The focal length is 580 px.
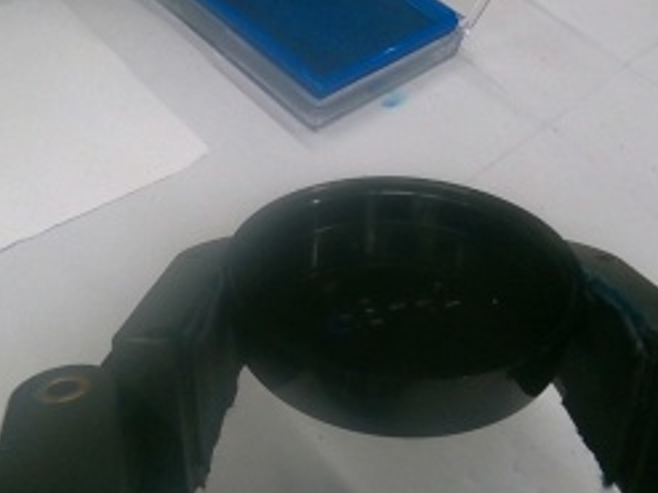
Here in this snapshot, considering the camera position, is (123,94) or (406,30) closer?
(123,94)

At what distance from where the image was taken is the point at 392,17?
0.771 feet

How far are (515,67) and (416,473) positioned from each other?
0.608ft

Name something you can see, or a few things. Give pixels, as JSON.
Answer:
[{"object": "round black cap", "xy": [400, 299]}]

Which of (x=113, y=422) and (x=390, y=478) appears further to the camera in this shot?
(x=390, y=478)

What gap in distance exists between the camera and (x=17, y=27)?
8.66 inches

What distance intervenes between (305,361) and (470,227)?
4.7 cm

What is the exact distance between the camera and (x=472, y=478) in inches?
5.69

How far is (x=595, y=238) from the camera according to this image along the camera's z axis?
0.660ft

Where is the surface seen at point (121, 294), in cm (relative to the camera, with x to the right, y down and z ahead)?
(-5.7, 1.3, 16.1)

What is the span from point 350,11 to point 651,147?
0.136 metres

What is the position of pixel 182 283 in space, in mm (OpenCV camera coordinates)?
(-22, 6, 86)

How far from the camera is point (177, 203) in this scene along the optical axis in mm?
183

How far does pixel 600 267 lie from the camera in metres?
0.091

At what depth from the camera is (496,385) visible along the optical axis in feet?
0.248

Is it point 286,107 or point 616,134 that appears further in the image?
point 616,134

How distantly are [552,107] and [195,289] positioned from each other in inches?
8.08

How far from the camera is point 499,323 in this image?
9.6 centimetres
